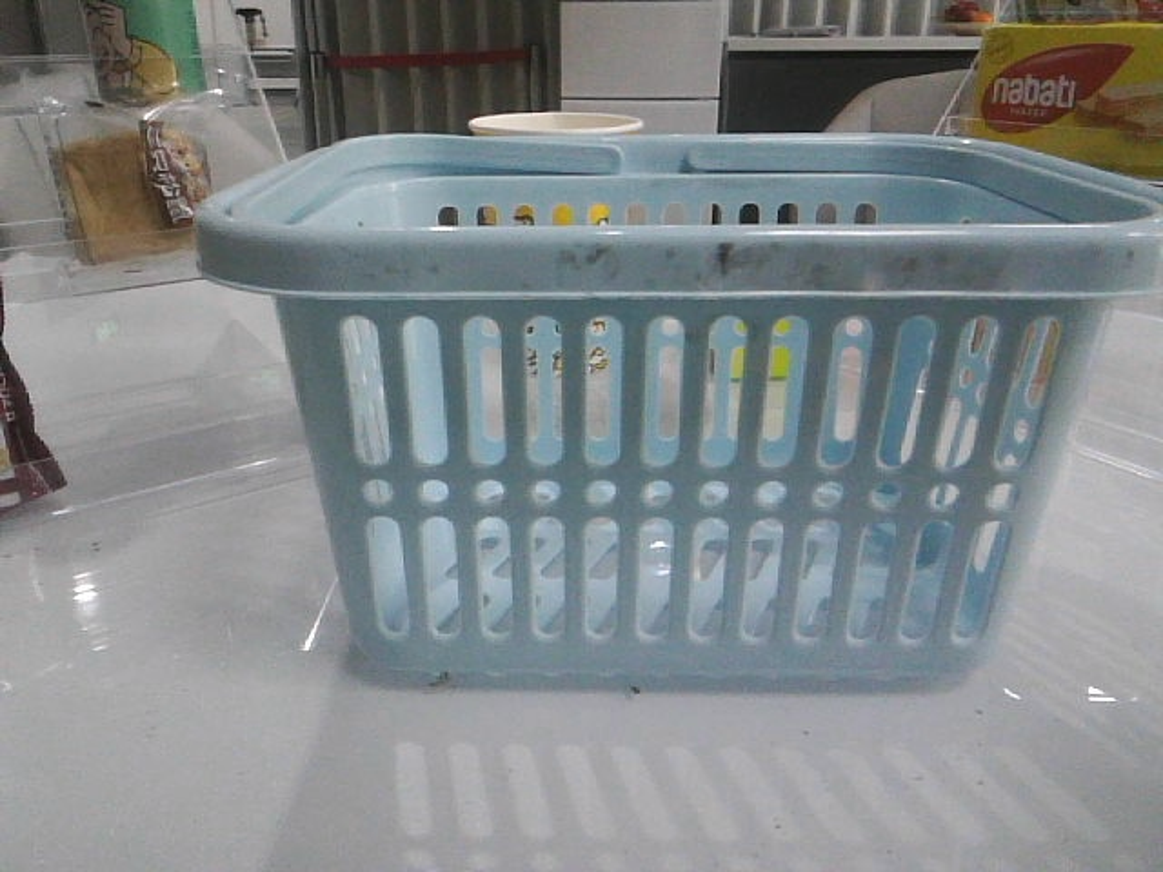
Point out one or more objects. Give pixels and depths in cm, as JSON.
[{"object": "packaged bread slice", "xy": [133, 166], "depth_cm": 53.2}, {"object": "clear acrylic display shelf", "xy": [146, 400], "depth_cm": 61.6}, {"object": "grey armchair", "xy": [929, 100], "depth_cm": 165.3}, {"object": "yellow nabati wafer box", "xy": [1083, 89], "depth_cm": 58.9}, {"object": "clear acrylic right shelf", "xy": [964, 104], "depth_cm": 65.6}]
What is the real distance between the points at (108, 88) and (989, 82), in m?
0.600
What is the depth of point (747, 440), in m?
0.291
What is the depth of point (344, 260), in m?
0.247
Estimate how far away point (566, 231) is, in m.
0.245
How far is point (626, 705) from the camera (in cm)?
34.0
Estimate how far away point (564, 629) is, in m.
0.331
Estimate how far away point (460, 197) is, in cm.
45.2
